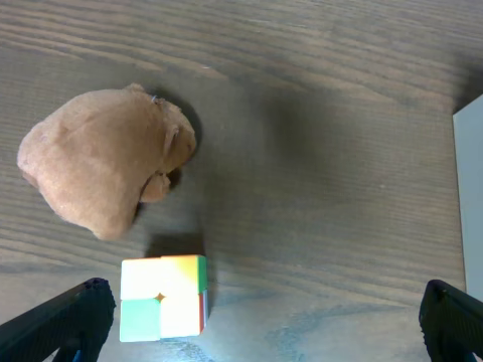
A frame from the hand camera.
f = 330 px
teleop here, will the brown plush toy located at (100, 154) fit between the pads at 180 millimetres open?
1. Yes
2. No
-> 1
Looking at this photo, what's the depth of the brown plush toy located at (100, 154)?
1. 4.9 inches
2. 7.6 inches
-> 2
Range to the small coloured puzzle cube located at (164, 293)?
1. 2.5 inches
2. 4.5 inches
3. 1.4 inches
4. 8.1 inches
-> 4
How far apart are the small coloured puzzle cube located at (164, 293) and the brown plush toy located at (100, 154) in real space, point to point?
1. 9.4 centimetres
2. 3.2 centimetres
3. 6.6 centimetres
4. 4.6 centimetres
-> 1
